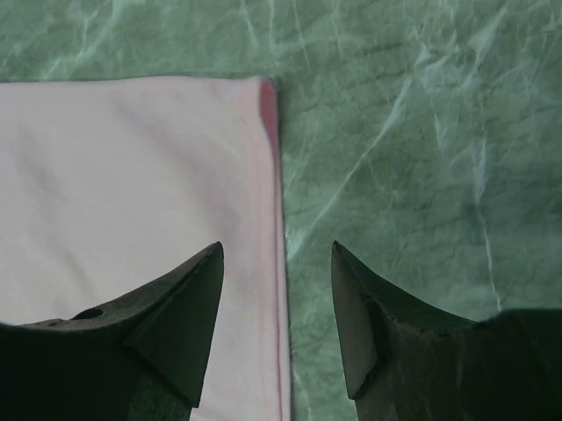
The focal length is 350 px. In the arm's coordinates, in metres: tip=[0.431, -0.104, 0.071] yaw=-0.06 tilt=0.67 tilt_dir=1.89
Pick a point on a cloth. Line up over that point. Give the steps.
Cloth: at (129, 174)
Spot straight below the gripper: (307, 215)
Offset right in the picture ≈ -0.121 m
Offset up in the picture ≈ 0.019 m
Picture right, in the arm's axes = (cos(yaw), sin(yaw)) = (cos(-0.06), sin(-0.06)) = (0.998, -0.060)
Picture up, in the arm's axes = (-sin(yaw), cos(yaw)) = (0.060, 0.998)
Move = offset right × picture right + offset up × picture up = -0.121 × (0.998, -0.060) + 0.019 × (0.060, 0.998) = (-0.120, 0.026) m
New position = tip + move = (0.431, -0.104) + (-0.120, 0.026) = (0.311, -0.078) m
Length of the move = √((-0.120)² + 0.026²) = 0.123 m
Lined up already (within 0.02 m)? 0.123 ≥ 0.02, so no
